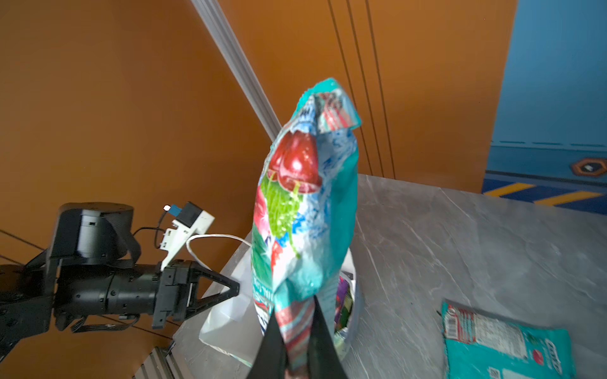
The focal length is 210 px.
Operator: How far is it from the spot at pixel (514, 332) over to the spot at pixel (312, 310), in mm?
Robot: Around 476 millimetres, point to point.
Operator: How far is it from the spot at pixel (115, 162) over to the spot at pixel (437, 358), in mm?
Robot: Around 763 millimetres, point to point.
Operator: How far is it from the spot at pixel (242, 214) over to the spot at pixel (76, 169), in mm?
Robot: Around 447 millimetres, point to point.
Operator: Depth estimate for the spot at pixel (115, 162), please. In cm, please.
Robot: Approximately 50.2 centimetres.
